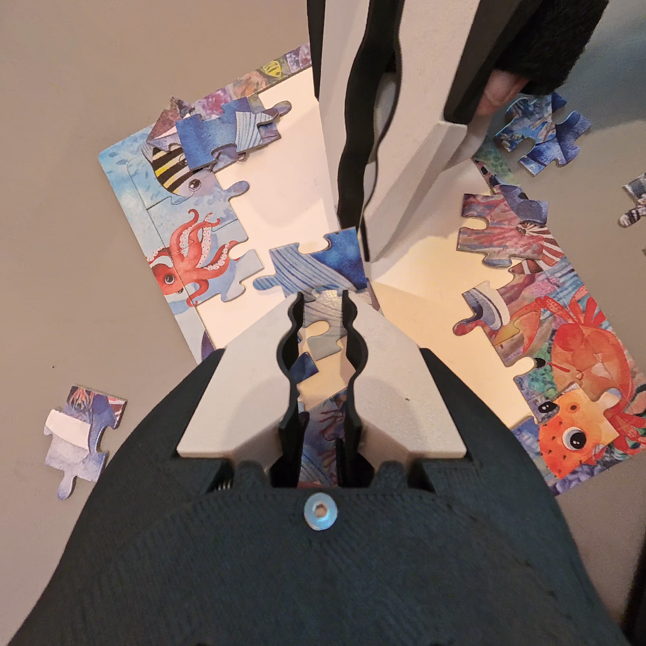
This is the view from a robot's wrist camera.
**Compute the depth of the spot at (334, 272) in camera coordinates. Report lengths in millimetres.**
160 millimetres

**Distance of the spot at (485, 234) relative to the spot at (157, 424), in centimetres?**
18.1 centimetres

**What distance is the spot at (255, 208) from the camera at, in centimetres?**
16.6 centimetres

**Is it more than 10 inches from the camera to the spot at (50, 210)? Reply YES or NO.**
NO

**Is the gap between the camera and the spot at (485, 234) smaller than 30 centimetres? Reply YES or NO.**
YES

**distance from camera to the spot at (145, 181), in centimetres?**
16.9 centimetres

